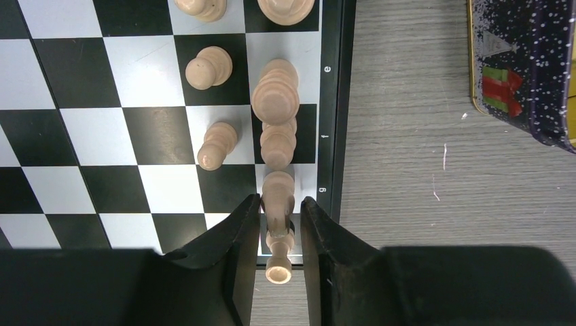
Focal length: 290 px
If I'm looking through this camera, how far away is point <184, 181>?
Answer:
Roughly 16.1cm from the viewpoint.
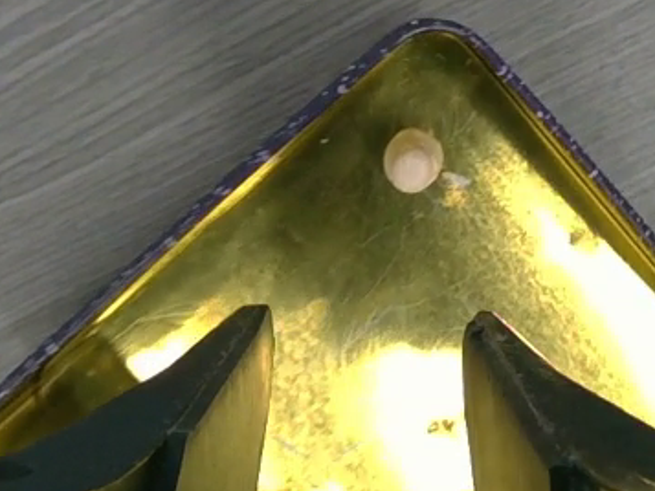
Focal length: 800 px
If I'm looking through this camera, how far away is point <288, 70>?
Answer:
Roughly 22.4cm from the viewpoint.
